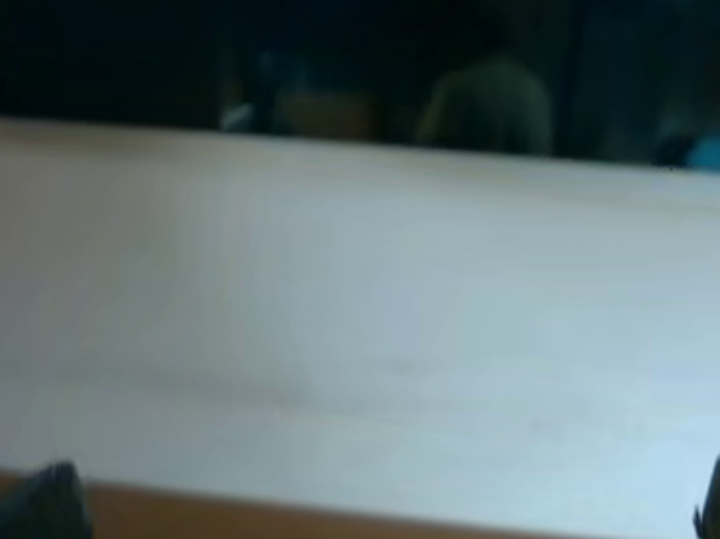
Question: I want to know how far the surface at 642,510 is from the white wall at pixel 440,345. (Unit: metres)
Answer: Roughly 0.276 m in a straight line.

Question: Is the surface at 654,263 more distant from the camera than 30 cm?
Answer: yes

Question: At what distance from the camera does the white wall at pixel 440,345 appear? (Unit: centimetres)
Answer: 64.6 cm or so.

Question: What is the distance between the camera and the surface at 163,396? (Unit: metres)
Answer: I'd estimate 0.701 m.

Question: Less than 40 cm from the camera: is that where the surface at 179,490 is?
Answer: no

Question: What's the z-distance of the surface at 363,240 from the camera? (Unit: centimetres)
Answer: Estimated at 63.8 cm.

